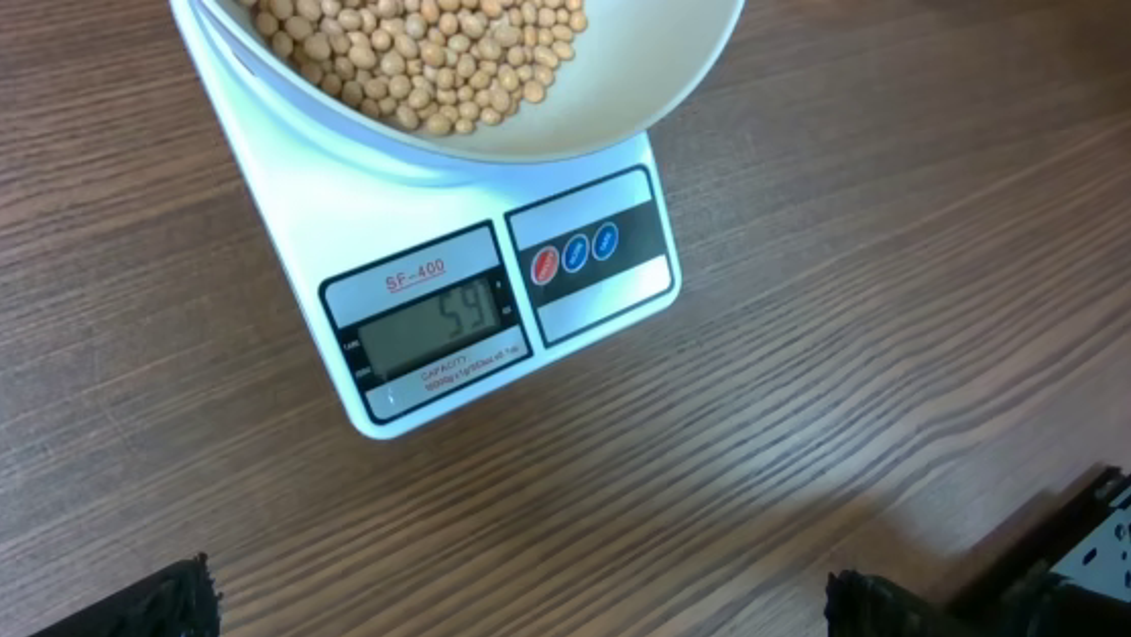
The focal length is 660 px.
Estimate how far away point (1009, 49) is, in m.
0.394
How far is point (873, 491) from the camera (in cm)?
36.8
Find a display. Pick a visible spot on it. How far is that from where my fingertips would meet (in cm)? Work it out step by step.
Where the fingertips would meet: at (532, 602), depth ≈ 9.5 cm
Display: at (418, 334), depth ≈ 23.8 cm
Forward = object depth - fingertip depth = 23.8 - 9.5 = 14.3 cm
Right of the fingertips ≈ -4.3 cm
Down from the fingertips ≈ -4.6 cm
Straight-line distance = sqrt(forward^2 + right^2 + down^2) = sqrt(14.3^2 + (-4.3)^2 + (-4.6)^2) = 15.6 cm
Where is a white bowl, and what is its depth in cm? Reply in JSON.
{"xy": [651, 41], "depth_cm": 20.5}
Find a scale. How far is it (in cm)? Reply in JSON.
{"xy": [466, 271], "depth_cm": 24.2}
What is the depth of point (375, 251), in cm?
22.6
